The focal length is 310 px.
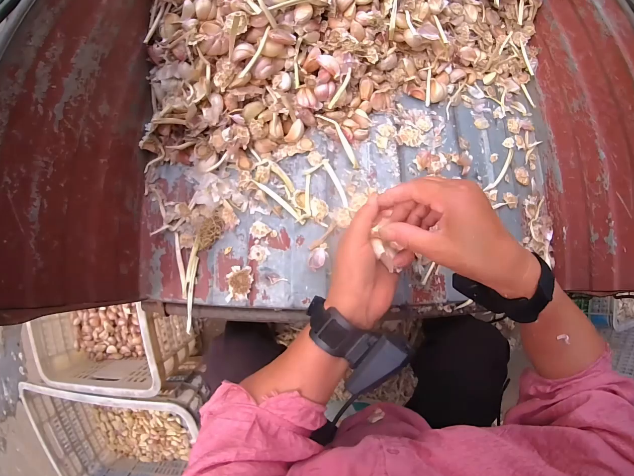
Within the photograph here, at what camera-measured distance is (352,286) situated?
26.5 centimetres

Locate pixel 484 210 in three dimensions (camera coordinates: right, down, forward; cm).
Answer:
(12.4, -2.0, 20.6)

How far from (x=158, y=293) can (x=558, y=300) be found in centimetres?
43.2

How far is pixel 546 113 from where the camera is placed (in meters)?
0.36

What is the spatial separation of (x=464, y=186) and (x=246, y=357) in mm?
291

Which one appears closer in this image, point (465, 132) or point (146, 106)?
point (146, 106)

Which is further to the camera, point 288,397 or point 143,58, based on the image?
point 143,58

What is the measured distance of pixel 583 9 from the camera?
0.22 m

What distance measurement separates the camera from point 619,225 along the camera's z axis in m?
0.24

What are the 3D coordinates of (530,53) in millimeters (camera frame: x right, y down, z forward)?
(356, -315, 362)

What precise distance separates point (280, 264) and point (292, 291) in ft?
0.11

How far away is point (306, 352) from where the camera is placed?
27.2 cm

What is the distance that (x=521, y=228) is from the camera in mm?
379

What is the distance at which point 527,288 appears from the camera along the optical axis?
7.91 inches

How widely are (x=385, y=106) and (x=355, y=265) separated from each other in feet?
0.80

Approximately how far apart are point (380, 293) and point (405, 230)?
6.8 centimetres

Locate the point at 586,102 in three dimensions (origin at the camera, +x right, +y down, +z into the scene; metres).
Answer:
(0.372, -0.187, 0.276)

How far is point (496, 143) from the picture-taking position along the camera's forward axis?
0.40m

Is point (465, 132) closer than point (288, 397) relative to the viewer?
No

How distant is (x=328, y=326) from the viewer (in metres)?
0.26

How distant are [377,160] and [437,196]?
17.9cm
